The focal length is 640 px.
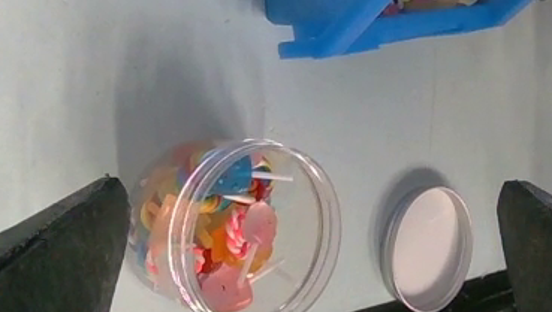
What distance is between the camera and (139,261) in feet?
0.994

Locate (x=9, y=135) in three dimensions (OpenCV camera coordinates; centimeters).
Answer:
(-10.9, -0.9, 27.2)

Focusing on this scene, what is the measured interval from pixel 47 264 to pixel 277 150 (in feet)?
0.597

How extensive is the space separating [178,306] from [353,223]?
125 millimetres

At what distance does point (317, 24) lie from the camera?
0.308m

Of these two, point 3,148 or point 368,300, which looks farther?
point 368,300

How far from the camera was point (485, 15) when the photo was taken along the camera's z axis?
376 mm

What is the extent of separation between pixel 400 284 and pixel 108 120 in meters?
0.229

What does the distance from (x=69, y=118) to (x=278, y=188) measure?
10.8cm

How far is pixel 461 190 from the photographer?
0.466m

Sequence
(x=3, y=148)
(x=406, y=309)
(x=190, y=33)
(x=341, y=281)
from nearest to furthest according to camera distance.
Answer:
(x=3, y=148), (x=190, y=33), (x=341, y=281), (x=406, y=309)

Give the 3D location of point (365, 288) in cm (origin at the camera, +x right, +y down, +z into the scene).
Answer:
(5.8, 8.4, 41.0)

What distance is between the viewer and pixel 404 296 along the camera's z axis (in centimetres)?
43.1

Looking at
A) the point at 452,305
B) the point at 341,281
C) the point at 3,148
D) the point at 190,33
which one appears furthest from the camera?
the point at 452,305

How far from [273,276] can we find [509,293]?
0.295 meters

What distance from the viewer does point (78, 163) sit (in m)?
0.291

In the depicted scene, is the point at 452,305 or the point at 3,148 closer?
the point at 3,148

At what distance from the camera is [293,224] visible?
12.98 inches

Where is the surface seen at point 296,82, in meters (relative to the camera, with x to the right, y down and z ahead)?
(0.012, -0.042, 0.362)

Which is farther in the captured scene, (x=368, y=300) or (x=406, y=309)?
(x=406, y=309)

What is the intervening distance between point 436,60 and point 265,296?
0.216m

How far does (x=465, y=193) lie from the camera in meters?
0.468

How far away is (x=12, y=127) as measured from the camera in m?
0.273
